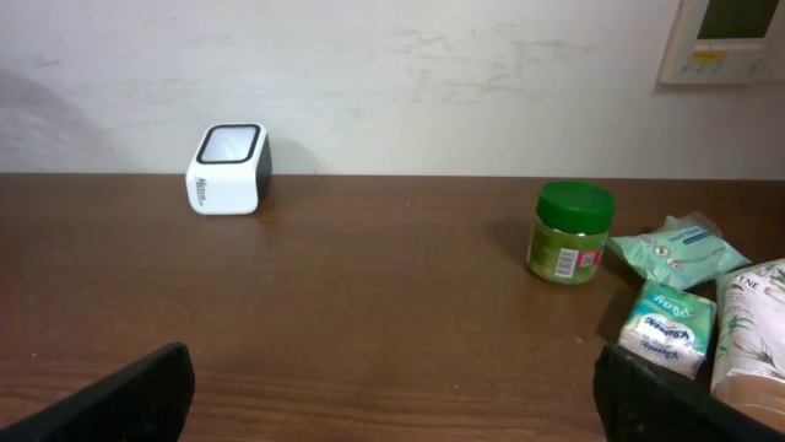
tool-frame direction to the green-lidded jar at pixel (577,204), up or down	down
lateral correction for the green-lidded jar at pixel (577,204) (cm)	16.5 right
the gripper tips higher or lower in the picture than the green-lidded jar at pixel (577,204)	lower
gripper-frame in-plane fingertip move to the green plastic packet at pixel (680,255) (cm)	26.9 right / 11.2 down
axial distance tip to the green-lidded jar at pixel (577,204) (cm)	25.4
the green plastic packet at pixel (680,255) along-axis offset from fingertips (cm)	25.0
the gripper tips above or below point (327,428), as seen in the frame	above
